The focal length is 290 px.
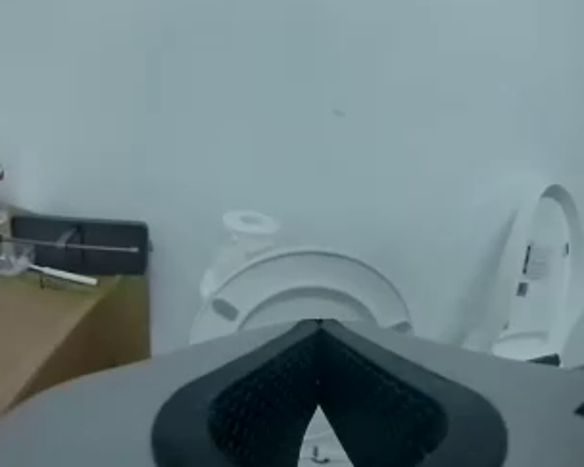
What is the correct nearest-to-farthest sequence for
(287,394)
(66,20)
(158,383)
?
(158,383) → (287,394) → (66,20)

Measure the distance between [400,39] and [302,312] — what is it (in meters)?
0.638

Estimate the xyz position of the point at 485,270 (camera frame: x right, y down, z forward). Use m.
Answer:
(0.575, 0.129, 0.780)

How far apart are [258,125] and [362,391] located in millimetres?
613

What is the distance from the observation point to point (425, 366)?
7.9 cm

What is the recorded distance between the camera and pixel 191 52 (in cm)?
55.3

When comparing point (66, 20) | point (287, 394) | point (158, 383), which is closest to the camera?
point (158, 383)

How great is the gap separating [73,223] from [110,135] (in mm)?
229

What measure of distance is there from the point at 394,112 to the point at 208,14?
1.624ft

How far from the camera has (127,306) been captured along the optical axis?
604mm

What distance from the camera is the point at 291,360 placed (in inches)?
3.85

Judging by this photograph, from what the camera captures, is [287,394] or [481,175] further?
[481,175]

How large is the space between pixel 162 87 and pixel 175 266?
1.411 feet

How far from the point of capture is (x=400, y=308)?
44.8cm

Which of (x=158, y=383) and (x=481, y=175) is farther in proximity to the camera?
(x=481, y=175)

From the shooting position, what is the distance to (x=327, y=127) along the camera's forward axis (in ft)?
2.062

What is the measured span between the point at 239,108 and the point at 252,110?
1.21 inches

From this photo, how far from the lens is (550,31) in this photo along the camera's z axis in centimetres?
54.9

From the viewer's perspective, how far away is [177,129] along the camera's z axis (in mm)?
610

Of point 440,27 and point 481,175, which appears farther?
point 481,175

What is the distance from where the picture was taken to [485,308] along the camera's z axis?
0.786 meters

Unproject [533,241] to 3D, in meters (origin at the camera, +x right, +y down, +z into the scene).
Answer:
(0.684, 0.049, 0.686)

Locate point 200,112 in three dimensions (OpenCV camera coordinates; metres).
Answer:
(-0.209, -0.265, 0.601)
